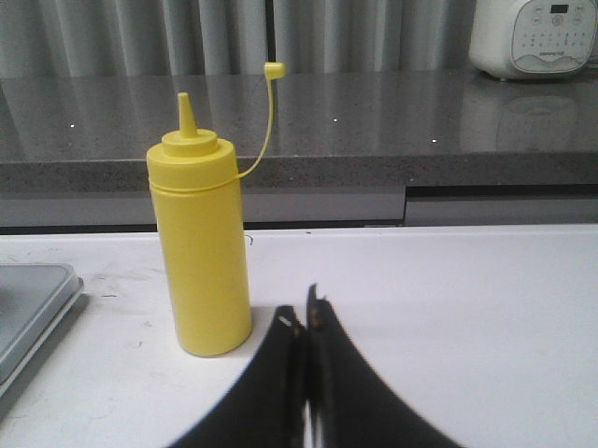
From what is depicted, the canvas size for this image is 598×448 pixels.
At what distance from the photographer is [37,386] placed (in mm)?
344

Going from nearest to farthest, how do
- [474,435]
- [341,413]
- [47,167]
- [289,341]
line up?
[341,413] → [289,341] → [474,435] → [47,167]

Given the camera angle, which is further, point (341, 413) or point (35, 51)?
point (35, 51)

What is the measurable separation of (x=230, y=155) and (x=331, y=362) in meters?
0.25

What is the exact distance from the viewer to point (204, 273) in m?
0.33

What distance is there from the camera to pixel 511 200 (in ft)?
1.81

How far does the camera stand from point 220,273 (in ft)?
1.10

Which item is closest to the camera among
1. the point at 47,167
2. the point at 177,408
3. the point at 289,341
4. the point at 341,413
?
the point at 341,413

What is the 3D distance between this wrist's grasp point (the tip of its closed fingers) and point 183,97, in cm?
23.7

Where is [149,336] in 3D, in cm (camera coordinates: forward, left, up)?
(39.1, 12.4, -10.4)

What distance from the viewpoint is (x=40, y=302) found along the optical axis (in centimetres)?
37.9

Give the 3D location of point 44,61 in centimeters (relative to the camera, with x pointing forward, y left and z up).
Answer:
(111.3, 60.4, 36.5)

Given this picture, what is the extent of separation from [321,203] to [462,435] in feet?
1.03

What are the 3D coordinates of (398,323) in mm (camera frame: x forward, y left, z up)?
(397, -88, -95)

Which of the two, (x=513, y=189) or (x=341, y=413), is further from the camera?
(x=513, y=189)

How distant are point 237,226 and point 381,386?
26.8cm

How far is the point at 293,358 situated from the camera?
8.6cm

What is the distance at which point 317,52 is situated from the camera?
1.08 metres

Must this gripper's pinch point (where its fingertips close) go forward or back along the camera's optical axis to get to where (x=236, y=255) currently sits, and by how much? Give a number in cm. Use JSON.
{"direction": "forward", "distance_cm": 22.8}

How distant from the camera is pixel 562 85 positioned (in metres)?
0.83

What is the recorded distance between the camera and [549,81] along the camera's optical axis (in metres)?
0.87

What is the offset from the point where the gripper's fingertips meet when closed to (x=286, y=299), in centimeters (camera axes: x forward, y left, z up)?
(31.9, 1.2, -5.0)

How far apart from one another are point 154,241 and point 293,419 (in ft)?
1.66

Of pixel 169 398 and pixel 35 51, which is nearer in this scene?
pixel 169 398

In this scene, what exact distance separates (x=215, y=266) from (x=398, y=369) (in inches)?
6.23

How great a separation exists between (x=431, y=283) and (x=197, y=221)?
9.88 inches

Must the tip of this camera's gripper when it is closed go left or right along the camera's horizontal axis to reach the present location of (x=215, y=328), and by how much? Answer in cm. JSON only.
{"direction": "left", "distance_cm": 6.5}
